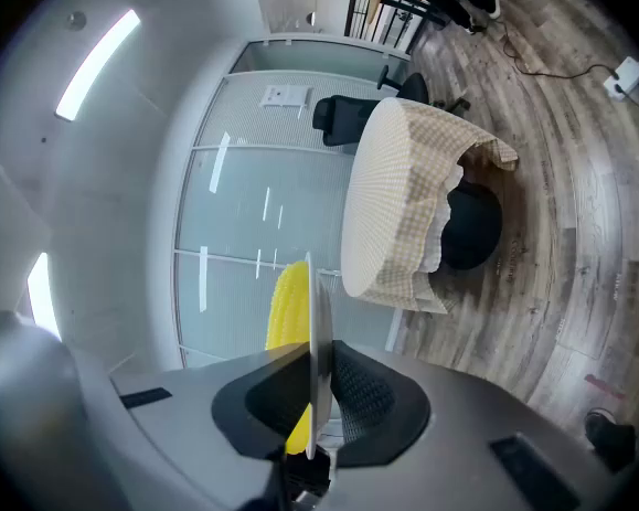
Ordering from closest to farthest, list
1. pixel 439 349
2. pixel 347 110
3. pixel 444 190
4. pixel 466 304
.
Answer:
pixel 444 190, pixel 466 304, pixel 439 349, pixel 347 110

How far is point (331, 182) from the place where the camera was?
4.682 feet

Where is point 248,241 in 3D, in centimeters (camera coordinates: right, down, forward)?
(-63.4, -13.1, 143.5)

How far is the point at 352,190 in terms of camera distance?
1.08 m

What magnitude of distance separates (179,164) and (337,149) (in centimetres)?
166.7

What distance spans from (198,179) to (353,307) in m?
1.98

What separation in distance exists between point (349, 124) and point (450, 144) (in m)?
1.13

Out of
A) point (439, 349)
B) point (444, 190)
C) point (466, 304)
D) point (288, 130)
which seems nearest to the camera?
point (444, 190)

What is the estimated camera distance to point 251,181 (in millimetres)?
1407

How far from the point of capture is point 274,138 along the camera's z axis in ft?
4.55

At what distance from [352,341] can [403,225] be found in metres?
1.44

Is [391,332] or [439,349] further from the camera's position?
[391,332]

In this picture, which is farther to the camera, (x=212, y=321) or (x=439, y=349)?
(x=212, y=321)

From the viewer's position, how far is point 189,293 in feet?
4.71

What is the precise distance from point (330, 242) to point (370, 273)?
35.72 inches

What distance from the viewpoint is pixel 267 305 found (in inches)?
57.51

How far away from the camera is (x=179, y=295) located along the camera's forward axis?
4.701 feet

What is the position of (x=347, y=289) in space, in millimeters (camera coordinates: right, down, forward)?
(153, 190, 905)

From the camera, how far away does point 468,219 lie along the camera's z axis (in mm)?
771

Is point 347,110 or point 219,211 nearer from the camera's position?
point 347,110

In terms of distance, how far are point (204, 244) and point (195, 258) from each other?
0.575ft

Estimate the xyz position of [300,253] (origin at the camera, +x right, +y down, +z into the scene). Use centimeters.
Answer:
(-16.5, -2.0, 145.4)

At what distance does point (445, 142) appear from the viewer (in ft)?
1.21
